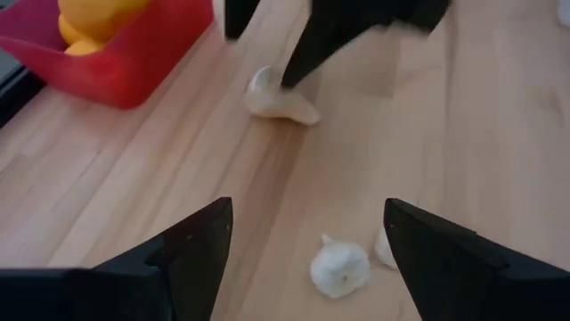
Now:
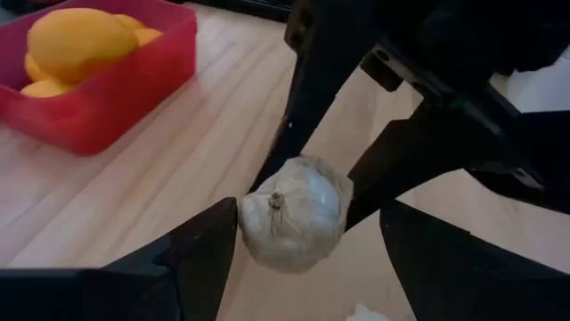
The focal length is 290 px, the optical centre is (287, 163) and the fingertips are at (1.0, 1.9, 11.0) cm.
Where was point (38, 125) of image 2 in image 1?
[84, 84]
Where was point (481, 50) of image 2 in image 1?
out of view
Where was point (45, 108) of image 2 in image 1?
[87, 65]
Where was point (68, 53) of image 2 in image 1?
[95, 9]
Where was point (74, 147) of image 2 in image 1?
[117, 102]
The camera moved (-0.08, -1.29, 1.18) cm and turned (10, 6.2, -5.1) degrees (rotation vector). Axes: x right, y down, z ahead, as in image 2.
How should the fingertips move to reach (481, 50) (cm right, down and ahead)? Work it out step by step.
Match in image 1: out of view, so can't triangulate
Depth by eye ≈ 9.0 cm
Right of the camera = (x − centre x) × depth / focal length = (481 − 287) × 9.0 / 290 = 6.0 cm
Down from the camera = (y − centre y) × depth / focal length = (50 − 163) × 9.0 / 290 = -3.5 cm
Offset = (right, down, depth) − fingertips = (6.0, -3.5, 9.0) − (1.0, 1.9, 11.0) = (5.0, -5.4, -2.0) cm
Would closing now pinch that exact spot? no
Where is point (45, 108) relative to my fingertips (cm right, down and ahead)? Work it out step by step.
Match in image 1: (87, 65)
Lens distortion: small, but the parallax is too slight for a reliable depth
Depth by eye ≈ 20.5 cm
Right of the camera ≈ -17.3 cm
Down from the camera ≈ -3.9 cm
Offset = (right, down, depth) − fingertips = (-17.3, -3.9, 20.5) − (1.0, 1.9, 11.0) = (-18.3, -5.8, 9.5) cm
Would closing now pinch that exact spot? no
